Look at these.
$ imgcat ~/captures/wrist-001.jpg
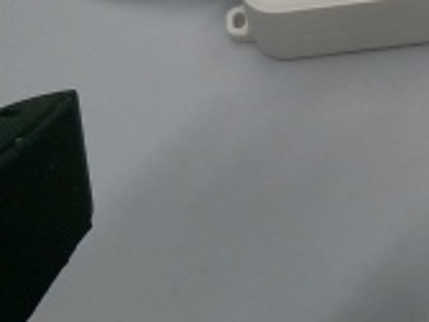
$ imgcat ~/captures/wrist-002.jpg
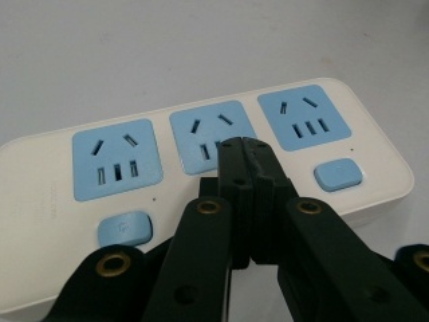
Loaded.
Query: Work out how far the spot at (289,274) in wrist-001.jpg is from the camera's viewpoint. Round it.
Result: 16 centimeters
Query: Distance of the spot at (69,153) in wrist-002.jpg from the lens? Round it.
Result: 12 centimeters
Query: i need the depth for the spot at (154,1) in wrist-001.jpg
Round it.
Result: 22 centimeters
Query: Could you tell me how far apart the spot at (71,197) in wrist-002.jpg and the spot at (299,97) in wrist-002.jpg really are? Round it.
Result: 11 centimeters
